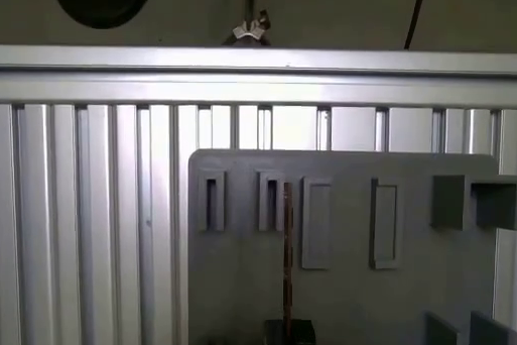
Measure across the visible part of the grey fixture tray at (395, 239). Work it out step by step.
True size ≈ 20.5 cm
Edge pixels: (189, 250), (494, 269)
Size in pixels = √((494 − 189)² + (269 − 250)²) = 306 px
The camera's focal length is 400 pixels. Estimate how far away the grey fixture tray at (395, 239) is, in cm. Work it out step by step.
Distance = focal length × true size / size in pixels = 400 × 20.5 / 306 = 26.8 cm
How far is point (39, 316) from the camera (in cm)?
26.1
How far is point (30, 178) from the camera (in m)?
0.255
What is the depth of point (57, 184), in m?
0.256
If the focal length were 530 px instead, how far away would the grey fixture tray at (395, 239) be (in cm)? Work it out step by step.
Distance = focal length × true size / size in pixels = 530 × 20.5 / 306 = 35.5 cm
